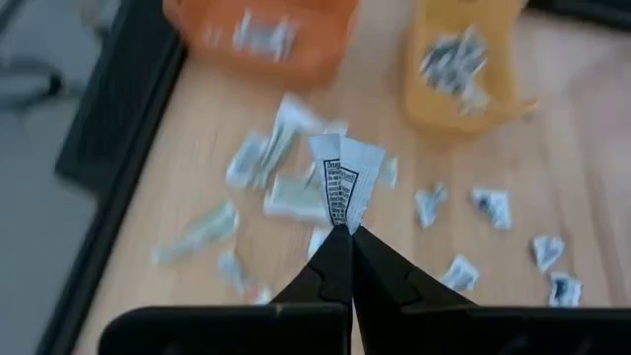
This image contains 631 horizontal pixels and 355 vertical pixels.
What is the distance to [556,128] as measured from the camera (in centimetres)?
43.3

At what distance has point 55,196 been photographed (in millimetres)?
1076

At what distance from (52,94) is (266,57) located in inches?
51.02

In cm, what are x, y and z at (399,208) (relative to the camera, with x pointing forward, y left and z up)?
(35.7, -9.1, -3.1)

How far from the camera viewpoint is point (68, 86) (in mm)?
1233

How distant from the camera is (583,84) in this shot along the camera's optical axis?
0.47 m

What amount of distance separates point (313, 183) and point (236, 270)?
0.12 m

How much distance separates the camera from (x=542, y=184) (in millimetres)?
396

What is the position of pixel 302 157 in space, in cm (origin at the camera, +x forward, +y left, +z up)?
(36.4, 1.8, 2.7)

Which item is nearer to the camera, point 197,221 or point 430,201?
point 197,221

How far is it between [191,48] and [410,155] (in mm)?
285

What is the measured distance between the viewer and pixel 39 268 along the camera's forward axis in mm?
1001

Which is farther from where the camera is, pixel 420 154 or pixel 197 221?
pixel 420 154

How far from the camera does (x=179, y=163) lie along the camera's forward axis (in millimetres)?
342

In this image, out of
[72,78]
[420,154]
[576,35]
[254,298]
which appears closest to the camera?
[254,298]

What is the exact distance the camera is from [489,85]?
0.43m

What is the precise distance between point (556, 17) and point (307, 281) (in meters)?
0.67
